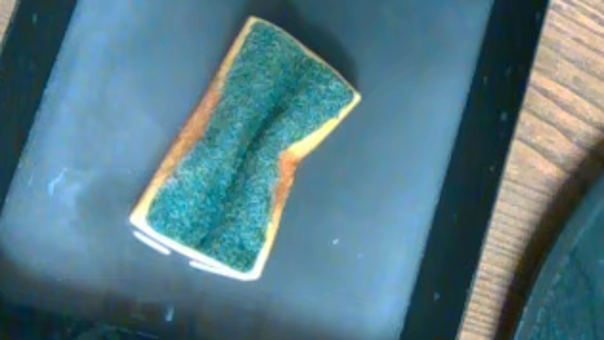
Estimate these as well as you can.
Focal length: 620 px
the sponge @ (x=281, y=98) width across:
1.8 in
